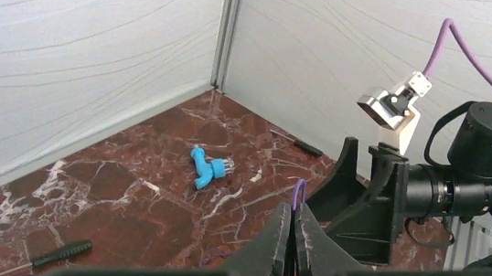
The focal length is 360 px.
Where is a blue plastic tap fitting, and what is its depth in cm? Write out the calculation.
Location: (218, 167)
Edges: (196, 168), (233, 163)
Size in pixels = sqrt((233 - 196)**2 + (168 - 163)**2) = 37 px
Actual size ~ 7.2 cm
Depth = focal length * actual size / size in pixels = 360 * 7.2 / 37 = 70.1 cm
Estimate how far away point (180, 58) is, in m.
0.84
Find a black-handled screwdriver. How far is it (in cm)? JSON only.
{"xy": [68, 251], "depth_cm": 50.5}
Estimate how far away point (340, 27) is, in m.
0.79
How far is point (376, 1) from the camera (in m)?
0.73
